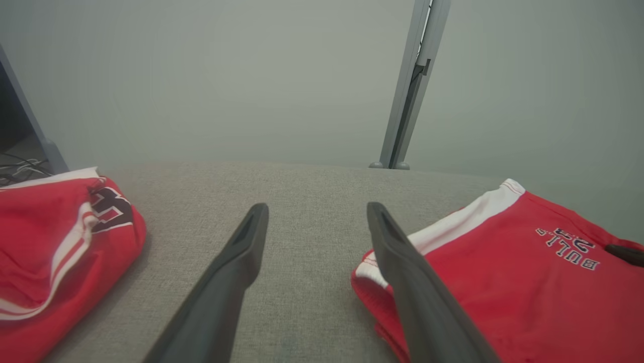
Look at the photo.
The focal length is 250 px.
The estimated depth of the surface at column 265, row 302 from the camera is 18 cm.
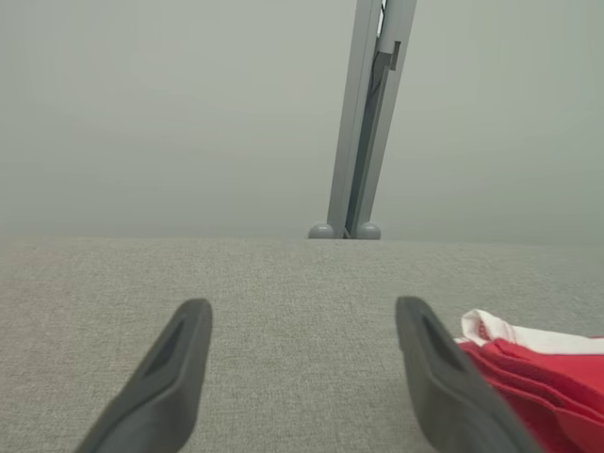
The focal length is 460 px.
The estimated depth of the surface at column 9, row 290 from the camera is 31 cm.
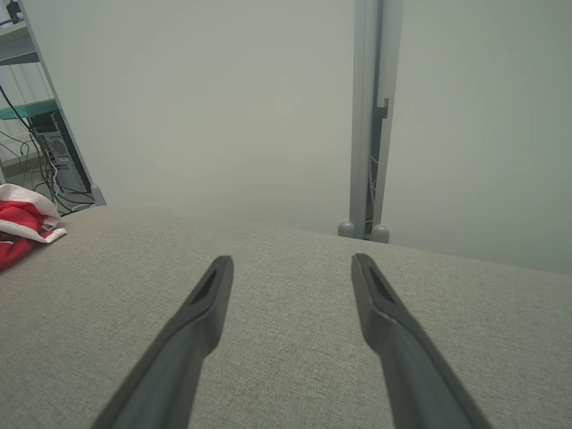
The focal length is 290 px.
The estimated depth of the surface at column 357, row 156 from the camera is 61 cm.
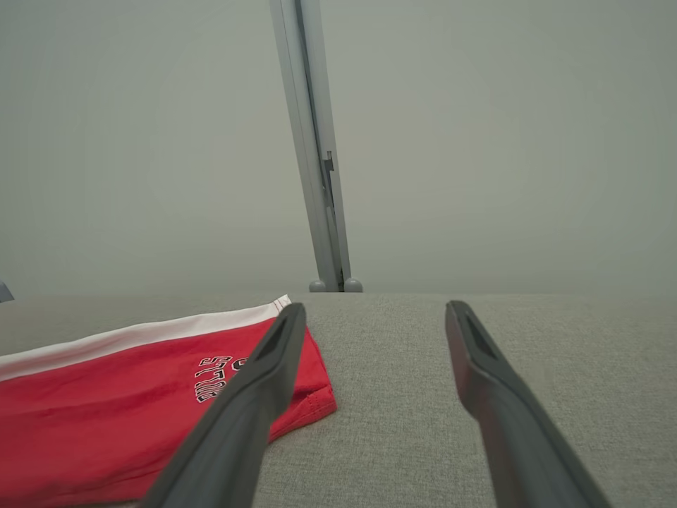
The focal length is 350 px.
The estimated depth of the surface at column 565, row 310 from the camera is 34 cm.
